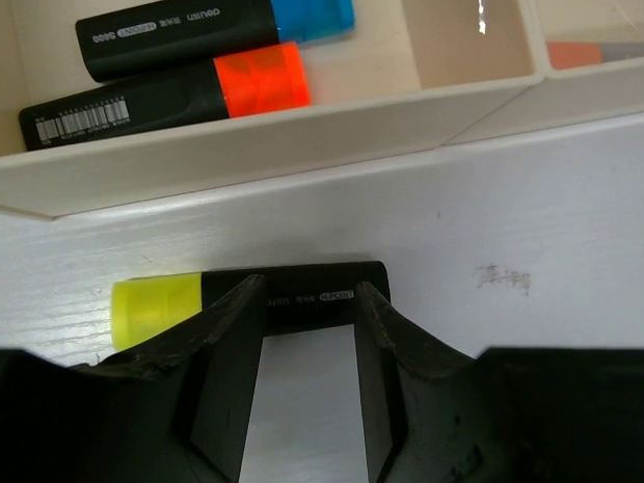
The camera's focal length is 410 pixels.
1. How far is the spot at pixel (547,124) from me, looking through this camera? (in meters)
About 0.179 m from the camera.
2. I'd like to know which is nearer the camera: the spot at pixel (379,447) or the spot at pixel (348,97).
The spot at pixel (379,447), by the look of it.
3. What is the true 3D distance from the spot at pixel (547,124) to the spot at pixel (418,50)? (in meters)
Roughly 0.066 m in a straight line.
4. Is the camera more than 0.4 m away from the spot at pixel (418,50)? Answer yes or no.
No.
